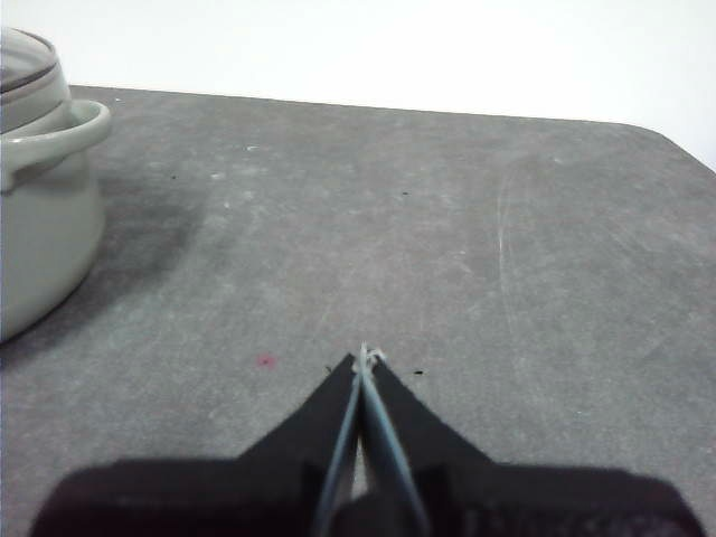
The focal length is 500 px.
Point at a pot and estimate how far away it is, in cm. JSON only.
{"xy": [39, 201], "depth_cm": 26.0}
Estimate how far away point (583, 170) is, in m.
0.570
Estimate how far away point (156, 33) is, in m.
0.680
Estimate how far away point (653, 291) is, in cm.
37.8
